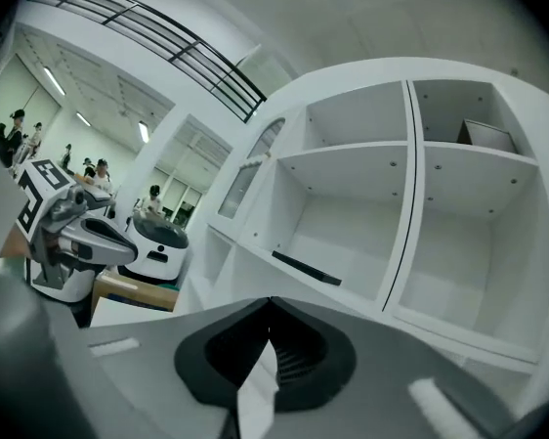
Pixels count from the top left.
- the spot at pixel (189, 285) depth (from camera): 60.0 cm
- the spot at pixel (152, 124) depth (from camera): 247.1 cm
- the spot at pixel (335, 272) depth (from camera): 44.5 cm
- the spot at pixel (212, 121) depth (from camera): 181.4 cm
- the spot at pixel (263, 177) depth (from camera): 49.5 cm
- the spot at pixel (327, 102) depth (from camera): 51.2 cm
